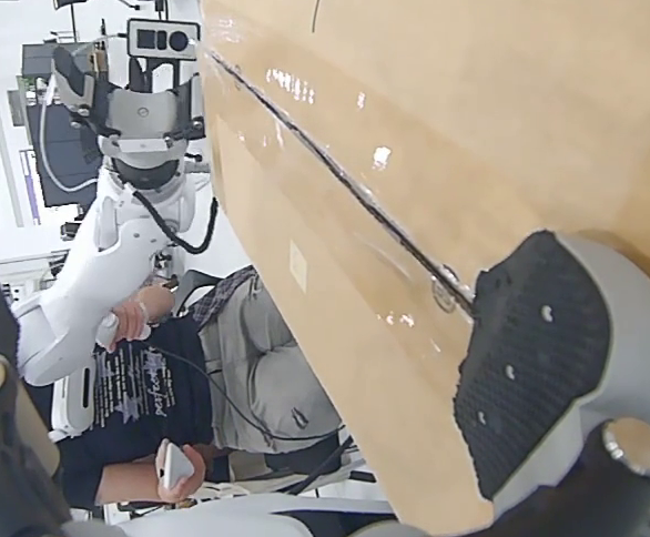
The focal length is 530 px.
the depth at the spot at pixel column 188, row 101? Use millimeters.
about 397 mm
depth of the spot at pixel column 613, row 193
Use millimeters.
about 97 mm
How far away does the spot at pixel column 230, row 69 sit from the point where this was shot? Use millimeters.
about 288 mm
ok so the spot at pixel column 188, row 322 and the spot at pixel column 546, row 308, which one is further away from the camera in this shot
the spot at pixel column 188, row 322
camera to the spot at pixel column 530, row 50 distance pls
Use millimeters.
about 103 mm
